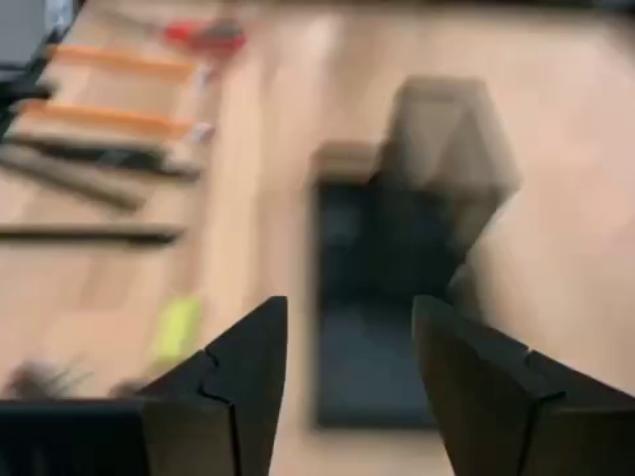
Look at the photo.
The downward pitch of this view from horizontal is 53°.
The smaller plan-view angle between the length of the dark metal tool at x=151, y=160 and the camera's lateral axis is 6°.
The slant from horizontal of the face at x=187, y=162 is 0°.
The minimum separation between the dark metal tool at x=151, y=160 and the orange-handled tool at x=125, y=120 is 22 mm.
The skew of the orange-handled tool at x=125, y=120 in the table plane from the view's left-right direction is 6°.
